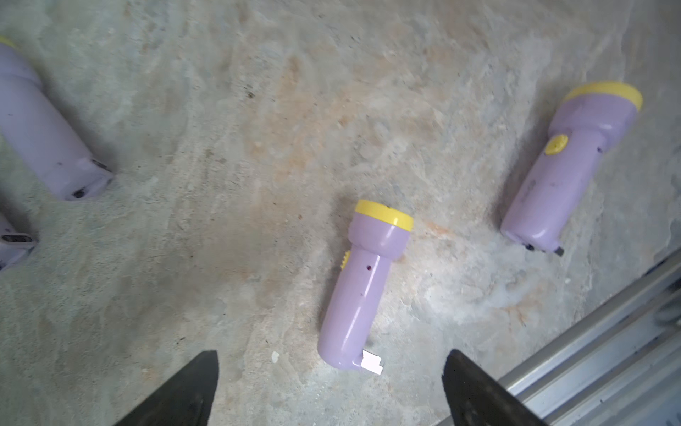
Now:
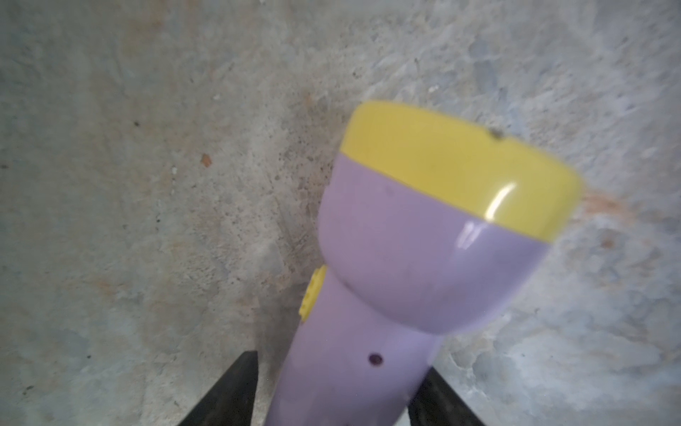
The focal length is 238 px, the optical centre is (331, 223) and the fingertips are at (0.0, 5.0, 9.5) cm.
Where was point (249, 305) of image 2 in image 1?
[311, 279]
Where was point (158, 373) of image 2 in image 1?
[260, 321]
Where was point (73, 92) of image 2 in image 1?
[252, 192]
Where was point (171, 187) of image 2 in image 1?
[284, 227]
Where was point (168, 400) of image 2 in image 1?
[262, 339]
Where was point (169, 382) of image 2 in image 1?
[265, 327]
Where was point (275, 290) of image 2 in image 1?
[323, 271]
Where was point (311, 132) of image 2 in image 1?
[340, 206]
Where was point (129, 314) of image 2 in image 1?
[252, 287]
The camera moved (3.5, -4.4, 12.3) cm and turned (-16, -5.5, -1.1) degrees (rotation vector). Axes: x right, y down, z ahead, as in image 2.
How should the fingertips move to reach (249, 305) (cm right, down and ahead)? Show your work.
Match in image 1: (311, 279)
Lens distortion: small
Without the rotation = (311, 279) rotated by (16, 5.5, 1.1) degrees = (334, 211)
Disparity in y = 211 − 305 = -94 px
Pixels from centre = 211 − 223 = -12 px
Depth = (focal length × move down − pixels from centre × move ahead) / disparity = (238 × (-4.4) − (-12) × 12.3) / (-94) = (-1047.2 − (-147.6)) / (-94) = -899.6 / (-94) = 9.6 cm
Right of the camera ≈ -3.3 cm
Down from the camera ≈ 3.1 cm
Offset = (right, down, depth) − fingertips = (-3.3, 3.1, 9.6) − (0.0, 5.0, 9.5) = (-3.3, -1.9, 0.1) cm
Between the fingers? maybe
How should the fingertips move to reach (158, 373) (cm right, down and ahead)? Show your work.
Match in image 1: (260, 321)
Lens distortion: small
Without the rotation = (260, 321) rotated by (16, 5.5, 1.1) degrees = (287, 247)
Disparity in x = 287 − 158 = 129 px
Pixels from centre = 287 − 331 = -44 px
Depth = (focal length × move right − pixels from centre × move ahead) / disparity = (238 × 3.5 − (-44) × 12.3) / 129 = (833 − (-541.2)) / 129 = 1374.2 / 129 = 10.7 cm
Right of the camera ≈ -7.8 cm
Down from the camera ≈ 6.3 cm
Offset = (right, down, depth) − fingertips = (-7.8, 6.3, 10.7) − (0.0, 5.0, 9.5) = (-7.8, 1.3, 1.2) cm
Between the fingers? no
